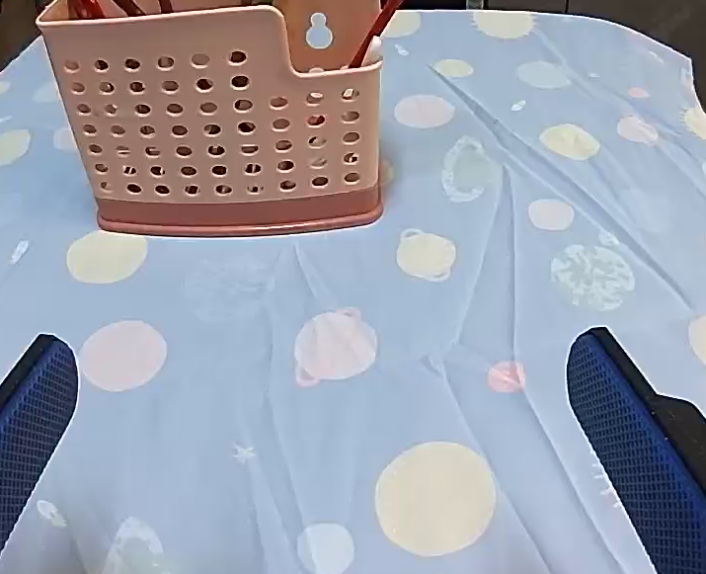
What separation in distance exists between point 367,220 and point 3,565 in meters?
0.28

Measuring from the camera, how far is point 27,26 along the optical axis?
0.77m

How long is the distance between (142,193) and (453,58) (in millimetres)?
308

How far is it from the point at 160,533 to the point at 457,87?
1.296 ft

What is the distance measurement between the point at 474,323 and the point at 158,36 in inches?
8.61

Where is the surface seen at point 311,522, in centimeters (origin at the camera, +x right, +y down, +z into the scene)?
(-1.7, 10.2, 25.1)

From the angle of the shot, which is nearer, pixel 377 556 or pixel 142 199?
pixel 377 556

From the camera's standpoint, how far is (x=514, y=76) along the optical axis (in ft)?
1.61

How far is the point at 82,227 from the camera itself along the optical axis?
37.6 cm

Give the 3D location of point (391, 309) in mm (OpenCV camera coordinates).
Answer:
(20, 12, 328)

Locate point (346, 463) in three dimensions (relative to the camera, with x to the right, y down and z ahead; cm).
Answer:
(-0.3, 8.0, 26.9)

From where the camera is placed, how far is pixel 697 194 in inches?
14.98

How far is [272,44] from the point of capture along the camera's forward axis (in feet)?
0.92

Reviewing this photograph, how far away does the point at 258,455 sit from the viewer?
0.27 m

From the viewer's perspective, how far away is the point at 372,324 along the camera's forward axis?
323mm

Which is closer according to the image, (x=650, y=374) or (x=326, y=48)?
(x=650, y=374)

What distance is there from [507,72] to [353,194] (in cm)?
22.7

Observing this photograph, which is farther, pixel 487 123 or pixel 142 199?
pixel 487 123

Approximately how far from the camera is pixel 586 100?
0.47m

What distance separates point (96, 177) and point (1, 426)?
296mm

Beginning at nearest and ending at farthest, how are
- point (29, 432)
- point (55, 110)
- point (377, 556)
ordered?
point (29, 432) → point (377, 556) → point (55, 110)

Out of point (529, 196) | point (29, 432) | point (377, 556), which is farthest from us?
point (529, 196)

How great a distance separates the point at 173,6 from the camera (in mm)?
320
